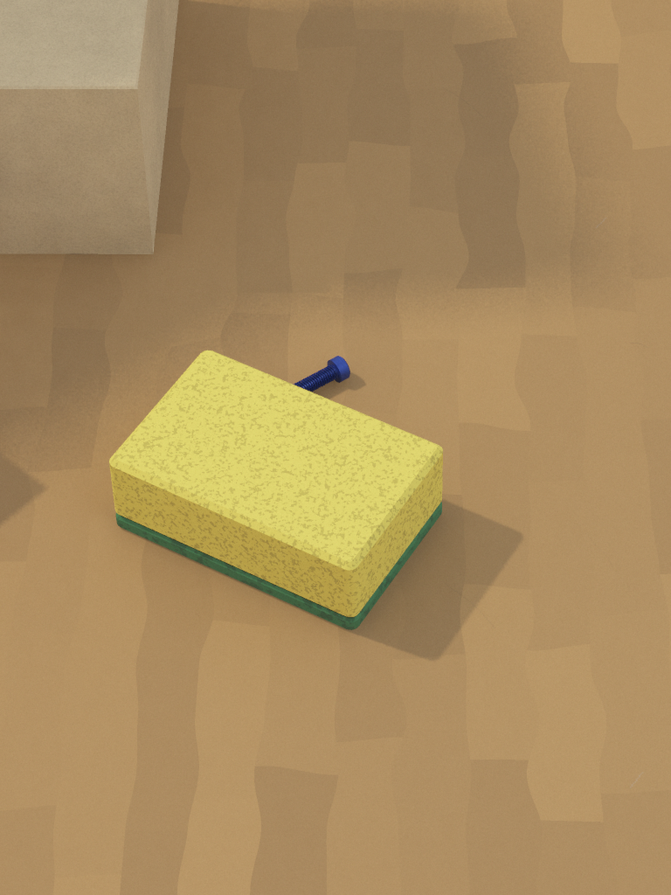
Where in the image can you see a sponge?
[278,488]

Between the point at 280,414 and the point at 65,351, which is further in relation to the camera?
the point at 65,351

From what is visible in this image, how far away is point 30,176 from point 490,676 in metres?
0.271

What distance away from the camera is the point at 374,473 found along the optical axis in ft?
2.975

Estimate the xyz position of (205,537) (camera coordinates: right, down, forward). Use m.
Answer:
(-0.045, 0.031, 0.912)

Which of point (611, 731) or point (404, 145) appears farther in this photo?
point (404, 145)

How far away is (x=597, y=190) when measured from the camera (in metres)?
1.053

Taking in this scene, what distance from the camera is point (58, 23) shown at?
0.996 m

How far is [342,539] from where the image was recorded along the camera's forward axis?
2.910 feet

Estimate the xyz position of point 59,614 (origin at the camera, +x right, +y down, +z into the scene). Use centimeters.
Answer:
(-9.5, 5.8, 91.2)

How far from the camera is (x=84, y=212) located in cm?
101.7

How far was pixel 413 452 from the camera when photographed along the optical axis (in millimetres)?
913

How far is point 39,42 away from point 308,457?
0.658ft

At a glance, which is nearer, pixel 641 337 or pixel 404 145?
pixel 641 337

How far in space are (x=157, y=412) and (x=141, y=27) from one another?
0.524 ft

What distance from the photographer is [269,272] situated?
102.5 cm

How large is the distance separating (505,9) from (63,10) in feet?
0.724

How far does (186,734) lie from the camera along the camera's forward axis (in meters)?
0.877
